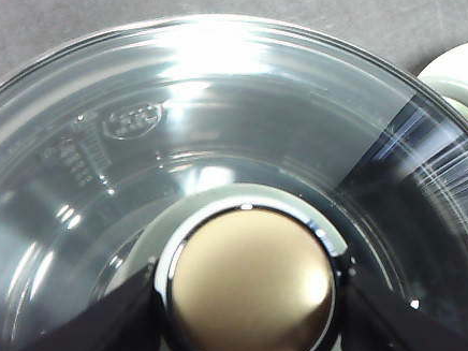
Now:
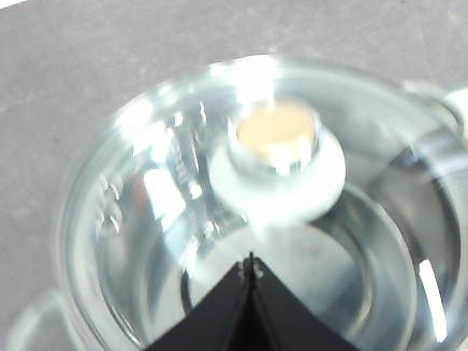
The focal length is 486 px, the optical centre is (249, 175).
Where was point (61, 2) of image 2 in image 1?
out of view
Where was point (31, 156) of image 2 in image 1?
out of view
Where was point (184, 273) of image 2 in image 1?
hidden
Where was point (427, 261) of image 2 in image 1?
hidden
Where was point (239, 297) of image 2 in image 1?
on the gripper
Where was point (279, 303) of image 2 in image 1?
on the gripper
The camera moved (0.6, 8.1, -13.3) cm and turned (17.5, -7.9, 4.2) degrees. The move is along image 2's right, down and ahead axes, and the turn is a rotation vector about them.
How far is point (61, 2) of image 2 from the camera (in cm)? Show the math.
In image 1: out of view, so can't triangulate
Depth ≈ 67.8 cm
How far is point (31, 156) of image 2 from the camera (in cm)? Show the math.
In image 1: out of view, so can't triangulate
Depth ≈ 49.6 cm
